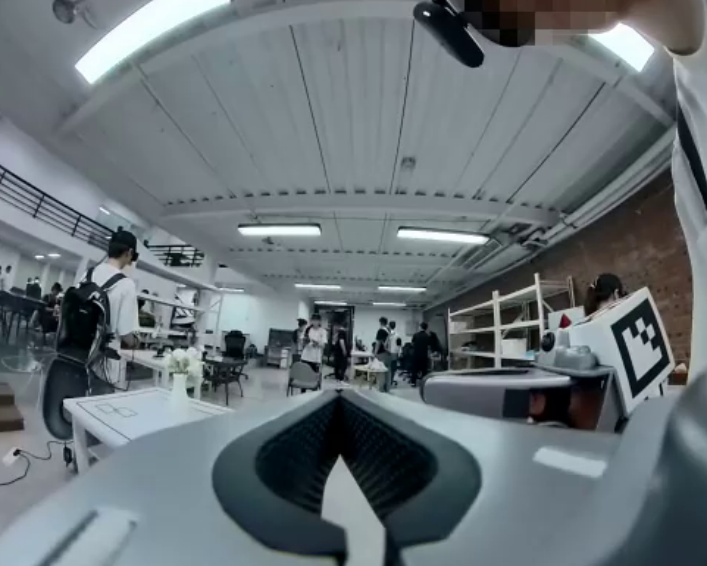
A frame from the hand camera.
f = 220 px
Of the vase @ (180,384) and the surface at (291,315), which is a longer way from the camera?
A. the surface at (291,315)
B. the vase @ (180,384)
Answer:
A
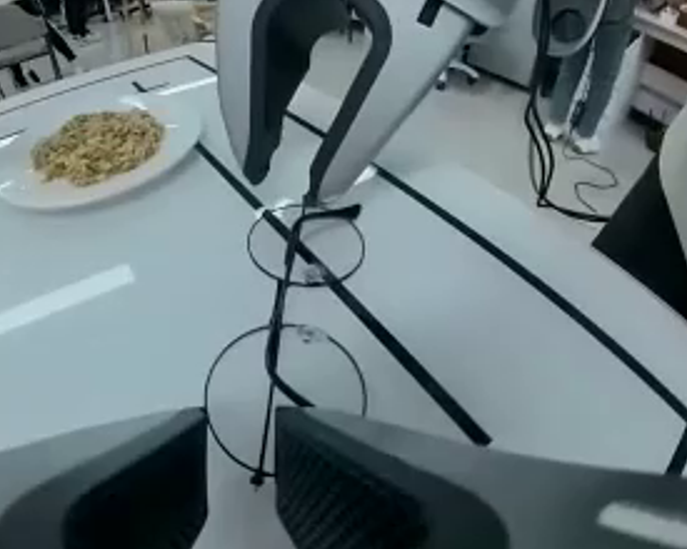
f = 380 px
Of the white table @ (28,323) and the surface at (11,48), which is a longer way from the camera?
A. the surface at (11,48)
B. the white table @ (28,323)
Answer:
A
